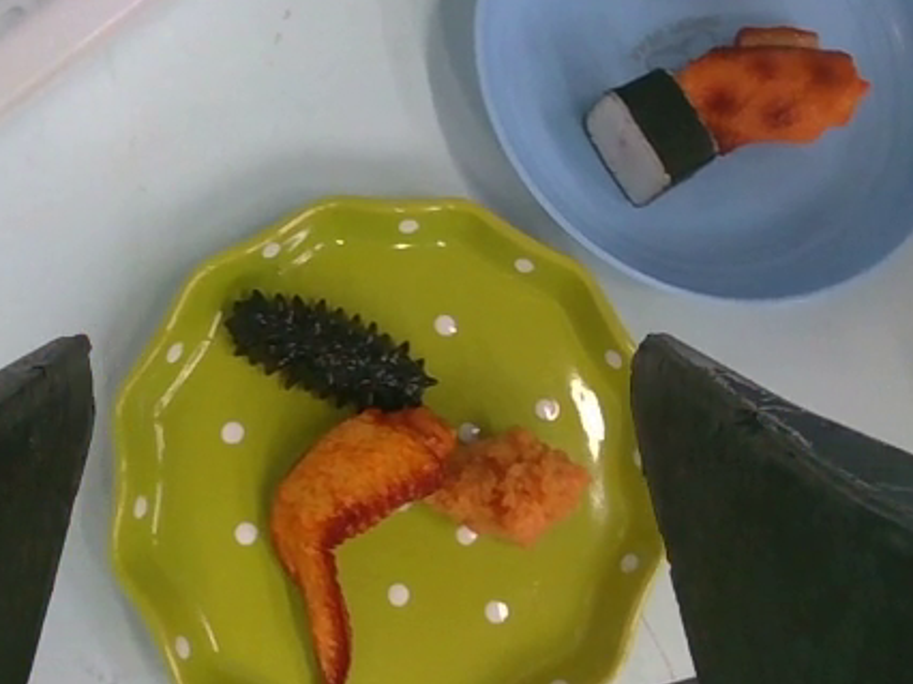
Were the blue plate near (789, 215) exchanged with an item placed at the very middle of the picture, in which direction, right or left, would the item be carried?

right

Hit the blue plate near (789, 215) sideways toward the nearest side edge of the frame. Which way is that, right or left?

right

